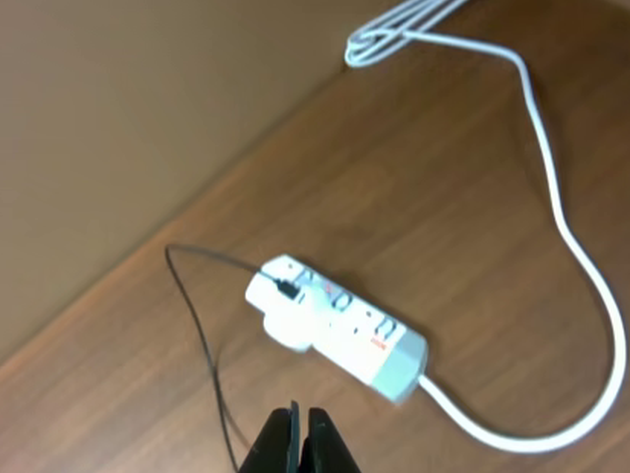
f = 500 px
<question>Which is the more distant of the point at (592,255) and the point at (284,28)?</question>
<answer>the point at (284,28)</answer>
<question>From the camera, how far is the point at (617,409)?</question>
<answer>approx. 40.4 centimeters</answer>
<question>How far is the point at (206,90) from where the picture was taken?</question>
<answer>approx. 59.5 centimeters</answer>
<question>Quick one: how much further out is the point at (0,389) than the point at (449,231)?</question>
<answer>approx. 13.1 centimeters</answer>
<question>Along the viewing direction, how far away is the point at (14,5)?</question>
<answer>approx. 42.7 centimeters</answer>
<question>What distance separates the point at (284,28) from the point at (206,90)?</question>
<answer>approx. 12.1 centimeters</answer>
